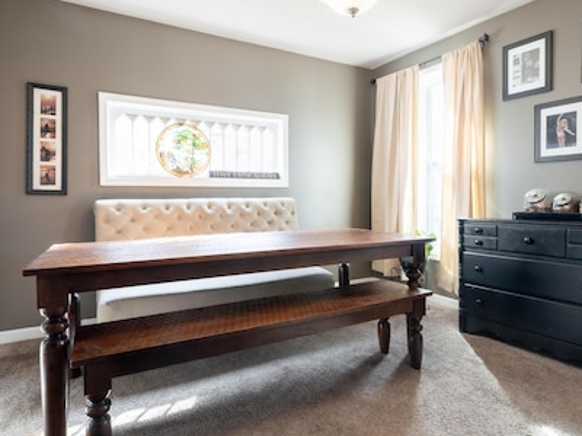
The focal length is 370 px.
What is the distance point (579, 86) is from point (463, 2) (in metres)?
1.12

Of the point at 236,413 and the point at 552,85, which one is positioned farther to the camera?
the point at 552,85

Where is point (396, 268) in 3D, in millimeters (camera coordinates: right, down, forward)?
(1204, 564, 4117)

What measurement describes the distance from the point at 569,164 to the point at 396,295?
5.84ft

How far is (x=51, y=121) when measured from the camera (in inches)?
117

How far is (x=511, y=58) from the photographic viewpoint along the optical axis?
3019 millimetres

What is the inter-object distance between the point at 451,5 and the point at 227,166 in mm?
2469

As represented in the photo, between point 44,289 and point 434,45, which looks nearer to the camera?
point 44,289

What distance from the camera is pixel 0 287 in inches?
112

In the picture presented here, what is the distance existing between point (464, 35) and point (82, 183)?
3.70 metres

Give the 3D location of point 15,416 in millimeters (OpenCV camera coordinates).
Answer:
(-1358, 979, 1858)

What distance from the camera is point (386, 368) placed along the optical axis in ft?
7.52

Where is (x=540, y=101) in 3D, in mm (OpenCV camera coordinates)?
(2004, -941, 2857)

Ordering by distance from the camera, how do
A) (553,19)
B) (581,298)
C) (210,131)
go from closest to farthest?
(581,298)
(553,19)
(210,131)

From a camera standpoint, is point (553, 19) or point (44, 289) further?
point (553, 19)

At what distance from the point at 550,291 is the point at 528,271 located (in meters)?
0.18

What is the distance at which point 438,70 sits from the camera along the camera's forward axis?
367 cm

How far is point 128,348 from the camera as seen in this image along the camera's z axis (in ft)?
4.83

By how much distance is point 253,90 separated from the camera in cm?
380

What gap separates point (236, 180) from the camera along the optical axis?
147 inches

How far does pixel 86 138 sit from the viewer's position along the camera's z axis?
3.09 meters

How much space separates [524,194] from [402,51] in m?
2.04

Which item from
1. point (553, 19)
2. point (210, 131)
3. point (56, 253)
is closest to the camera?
point (56, 253)
